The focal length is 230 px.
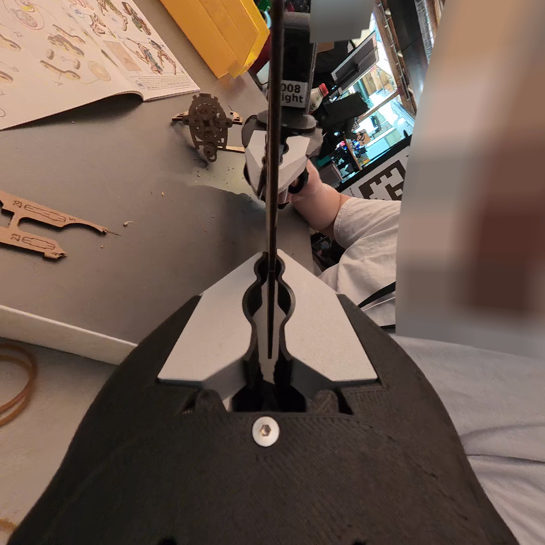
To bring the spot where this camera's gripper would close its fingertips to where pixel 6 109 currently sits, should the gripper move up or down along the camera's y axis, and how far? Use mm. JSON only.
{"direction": "up", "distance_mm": 80}

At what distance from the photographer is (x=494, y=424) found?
216 millimetres

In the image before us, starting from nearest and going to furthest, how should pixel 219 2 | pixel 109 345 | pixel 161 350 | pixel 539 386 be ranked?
pixel 161 350, pixel 109 345, pixel 539 386, pixel 219 2

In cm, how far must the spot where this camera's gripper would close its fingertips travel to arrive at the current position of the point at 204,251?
9.3

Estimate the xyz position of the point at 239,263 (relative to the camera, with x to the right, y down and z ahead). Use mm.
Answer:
(-37, -10, 255)

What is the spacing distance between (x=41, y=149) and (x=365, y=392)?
21.5 centimetres

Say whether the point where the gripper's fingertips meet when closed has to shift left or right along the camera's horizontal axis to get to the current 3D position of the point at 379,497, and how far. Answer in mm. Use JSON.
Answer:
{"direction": "right", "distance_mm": 20}

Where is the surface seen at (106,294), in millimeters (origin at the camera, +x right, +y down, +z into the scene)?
(-100, 13, 138)

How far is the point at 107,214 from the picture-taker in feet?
0.518

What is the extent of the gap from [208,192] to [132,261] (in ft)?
0.444

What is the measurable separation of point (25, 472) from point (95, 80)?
0.247m

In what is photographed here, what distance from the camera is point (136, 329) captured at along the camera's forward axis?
14.3 cm

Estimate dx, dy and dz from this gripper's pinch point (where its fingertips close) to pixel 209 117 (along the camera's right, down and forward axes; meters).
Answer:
(-0.069, -0.155, 0.097)

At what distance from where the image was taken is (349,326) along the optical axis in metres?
0.081

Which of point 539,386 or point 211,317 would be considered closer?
point 211,317

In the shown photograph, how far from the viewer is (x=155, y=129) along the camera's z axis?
0.234 meters

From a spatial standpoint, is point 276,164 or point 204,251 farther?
point 204,251

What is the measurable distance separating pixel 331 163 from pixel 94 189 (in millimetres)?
4460

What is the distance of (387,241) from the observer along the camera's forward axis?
0.420 metres

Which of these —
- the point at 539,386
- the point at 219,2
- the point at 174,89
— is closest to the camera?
the point at 539,386

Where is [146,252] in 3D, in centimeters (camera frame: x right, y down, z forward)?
(-9.3, -1.5, 17.0)

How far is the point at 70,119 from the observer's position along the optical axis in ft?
0.537

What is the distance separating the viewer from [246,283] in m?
0.102

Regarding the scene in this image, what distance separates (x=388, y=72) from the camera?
4942 mm

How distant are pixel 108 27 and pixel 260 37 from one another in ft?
1.401

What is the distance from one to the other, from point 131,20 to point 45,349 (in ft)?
1.260
